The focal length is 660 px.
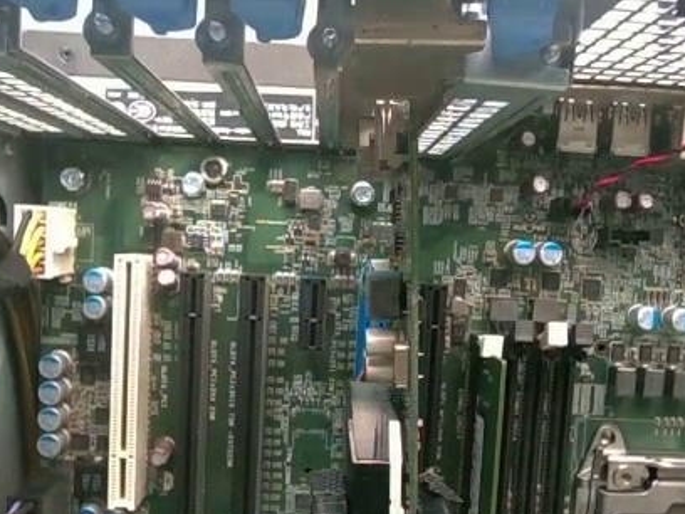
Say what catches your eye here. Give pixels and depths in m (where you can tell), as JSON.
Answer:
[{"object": "processor socket", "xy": [675, 506], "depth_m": 0.232}, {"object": "gpu", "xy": [380, 499]}]

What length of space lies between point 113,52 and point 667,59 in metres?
0.136

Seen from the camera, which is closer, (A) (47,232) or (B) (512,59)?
(B) (512,59)

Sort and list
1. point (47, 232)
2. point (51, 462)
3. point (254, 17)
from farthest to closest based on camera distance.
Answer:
point (51, 462), point (47, 232), point (254, 17)

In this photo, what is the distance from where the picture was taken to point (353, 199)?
0.230 meters

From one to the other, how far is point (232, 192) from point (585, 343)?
12.9 cm

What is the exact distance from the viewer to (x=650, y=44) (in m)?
0.159

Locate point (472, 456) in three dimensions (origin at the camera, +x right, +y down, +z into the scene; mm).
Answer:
(45, 69, 225)

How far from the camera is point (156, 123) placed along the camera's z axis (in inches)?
7.97

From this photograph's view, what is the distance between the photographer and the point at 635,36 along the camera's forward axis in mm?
154

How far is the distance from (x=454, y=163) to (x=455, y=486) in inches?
4.48

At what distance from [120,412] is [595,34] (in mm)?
180

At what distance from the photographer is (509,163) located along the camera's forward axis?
0.760ft

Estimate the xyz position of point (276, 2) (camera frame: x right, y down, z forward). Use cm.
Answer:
(-1.1, -4.2, 11.0)

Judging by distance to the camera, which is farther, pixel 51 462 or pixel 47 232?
pixel 51 462

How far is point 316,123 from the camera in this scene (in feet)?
0.659

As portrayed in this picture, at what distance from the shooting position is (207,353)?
228 millimetres

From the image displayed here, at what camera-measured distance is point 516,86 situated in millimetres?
124
